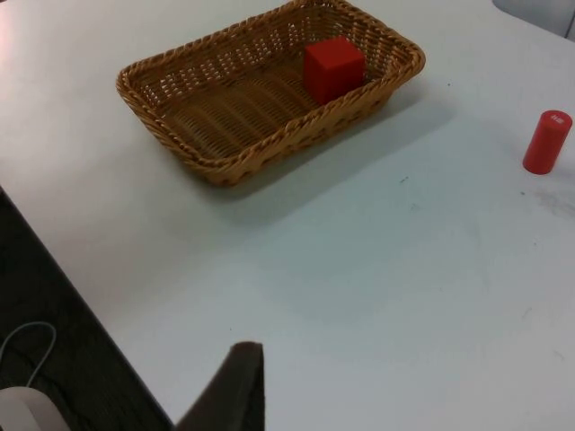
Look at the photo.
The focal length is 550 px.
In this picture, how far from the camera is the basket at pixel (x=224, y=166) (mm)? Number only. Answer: 489
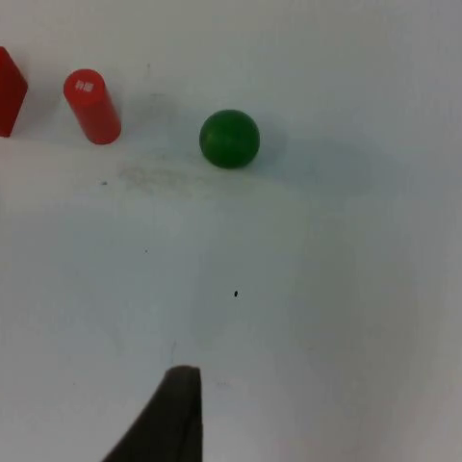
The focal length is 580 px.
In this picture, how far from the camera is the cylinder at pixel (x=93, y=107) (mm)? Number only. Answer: 405
